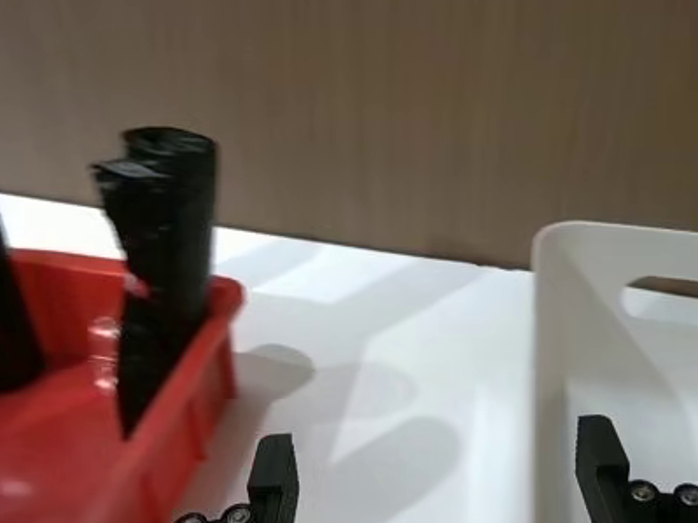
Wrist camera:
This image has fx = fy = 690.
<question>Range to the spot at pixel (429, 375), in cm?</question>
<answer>~44 centimeters</answer>
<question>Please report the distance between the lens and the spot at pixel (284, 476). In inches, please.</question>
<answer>~6 inches</answer>
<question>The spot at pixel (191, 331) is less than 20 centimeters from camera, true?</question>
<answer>no</answer>
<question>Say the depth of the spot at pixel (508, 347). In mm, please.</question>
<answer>~456 millimeters</answer>
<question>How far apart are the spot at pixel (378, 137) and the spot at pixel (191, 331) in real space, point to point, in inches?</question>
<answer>~8 inches</answer>
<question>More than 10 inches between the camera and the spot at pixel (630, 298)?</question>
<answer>yes</answer>
